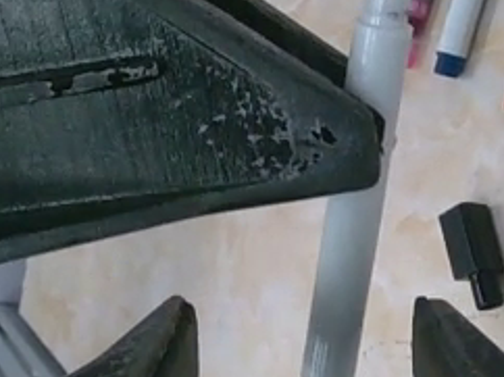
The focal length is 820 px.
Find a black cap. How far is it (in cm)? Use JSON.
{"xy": [465, 225], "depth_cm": 25.6}
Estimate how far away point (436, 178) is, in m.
0.286
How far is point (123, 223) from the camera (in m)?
0.123
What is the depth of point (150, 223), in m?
0.124
